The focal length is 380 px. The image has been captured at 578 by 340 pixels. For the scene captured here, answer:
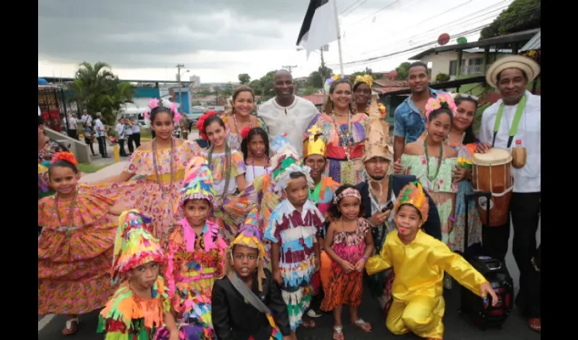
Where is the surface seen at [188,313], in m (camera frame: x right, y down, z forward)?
(-0.82, 1.16, 3.05)

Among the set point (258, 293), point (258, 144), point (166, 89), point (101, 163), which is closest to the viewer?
point (258, 293)

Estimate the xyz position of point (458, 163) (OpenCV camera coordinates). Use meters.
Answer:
(1.74, -0.07, 3.86)

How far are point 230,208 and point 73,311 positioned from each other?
1766mm

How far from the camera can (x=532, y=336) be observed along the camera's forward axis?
3453 millimetres

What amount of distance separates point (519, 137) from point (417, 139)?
1.11m

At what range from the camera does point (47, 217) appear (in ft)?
11.5

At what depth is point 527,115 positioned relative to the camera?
3.58 metres

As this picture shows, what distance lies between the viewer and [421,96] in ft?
15.5

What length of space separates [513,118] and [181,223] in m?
3.27

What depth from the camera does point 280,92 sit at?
5105mm

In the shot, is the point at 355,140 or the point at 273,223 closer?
the point at 273,223

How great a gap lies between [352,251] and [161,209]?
6.39 ft

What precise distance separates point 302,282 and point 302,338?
0.58 meters

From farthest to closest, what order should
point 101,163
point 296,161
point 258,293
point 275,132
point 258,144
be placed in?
1. point 101,163
2. point 275,132
3. point 258,144
4. point 296,161
5. point 258,293

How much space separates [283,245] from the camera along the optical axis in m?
3.38

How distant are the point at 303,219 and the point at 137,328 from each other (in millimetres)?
1572

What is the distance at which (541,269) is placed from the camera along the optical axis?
9.41 ft

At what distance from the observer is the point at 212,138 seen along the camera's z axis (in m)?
4.19

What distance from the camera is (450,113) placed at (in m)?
3.88

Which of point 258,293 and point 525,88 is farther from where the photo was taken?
point 525,88

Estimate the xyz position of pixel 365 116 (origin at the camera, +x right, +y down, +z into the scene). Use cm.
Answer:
(94, -66, 463)

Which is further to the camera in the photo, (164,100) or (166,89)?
(166,89)
